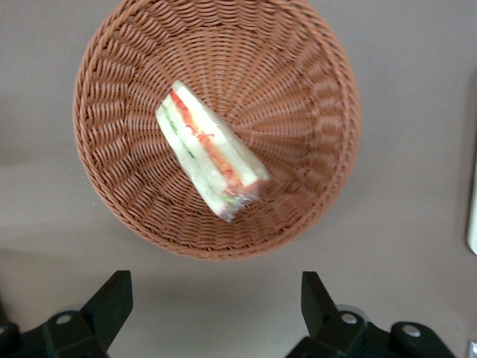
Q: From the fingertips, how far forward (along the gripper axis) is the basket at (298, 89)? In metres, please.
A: about 0.182 m
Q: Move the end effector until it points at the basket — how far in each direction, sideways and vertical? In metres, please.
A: 0.078 m to the right and 0.128 m up
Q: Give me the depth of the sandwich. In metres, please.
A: about 0.253 m
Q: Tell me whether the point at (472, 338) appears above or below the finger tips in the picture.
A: below
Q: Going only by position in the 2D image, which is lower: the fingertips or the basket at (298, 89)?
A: the fingertips
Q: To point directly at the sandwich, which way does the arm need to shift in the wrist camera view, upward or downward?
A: up
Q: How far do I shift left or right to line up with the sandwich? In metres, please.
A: 0.013 m to the left
